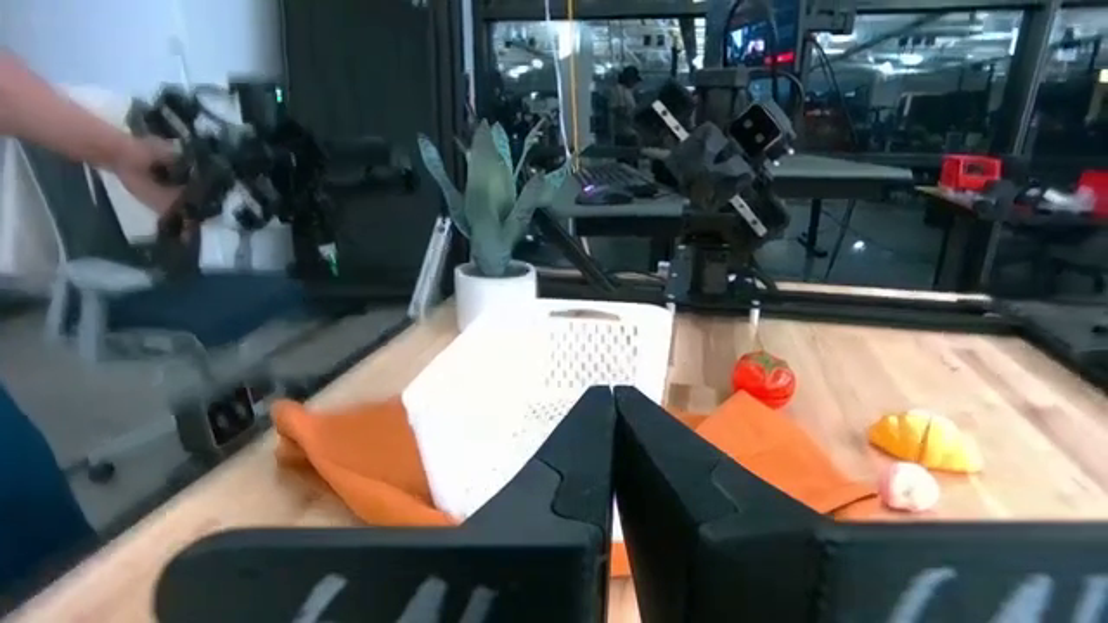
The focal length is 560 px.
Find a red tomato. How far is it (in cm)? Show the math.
Pixel: (764, 378)
Edge pixels: (736, 365), (793, 391)
Size in the image = sqrt((793 - 736)**2 + (391 - 365)**2) = 63 px
Real size ~ 5.1 cm
Depth = focal length * real size / size in the image = 560 * 5.1 / 63 = 45.3 cm
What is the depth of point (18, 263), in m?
1.499
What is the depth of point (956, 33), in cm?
297.0
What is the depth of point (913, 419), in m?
0.428
